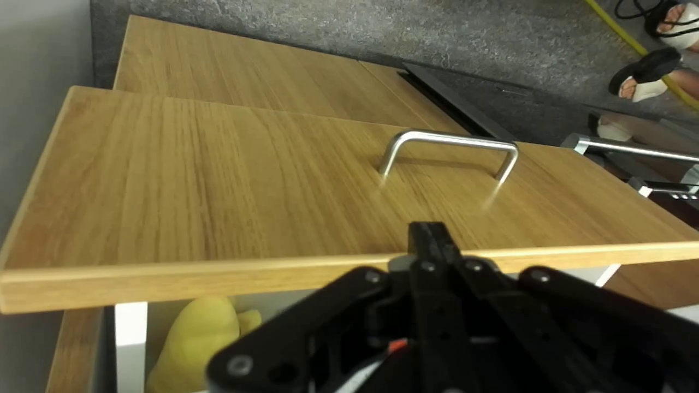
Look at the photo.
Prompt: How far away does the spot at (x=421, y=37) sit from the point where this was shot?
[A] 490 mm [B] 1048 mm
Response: [B] 1048 mm

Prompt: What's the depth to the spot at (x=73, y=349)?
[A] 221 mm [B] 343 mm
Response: [A] 221 mm

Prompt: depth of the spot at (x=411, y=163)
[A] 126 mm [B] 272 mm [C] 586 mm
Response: [B] 272 mm

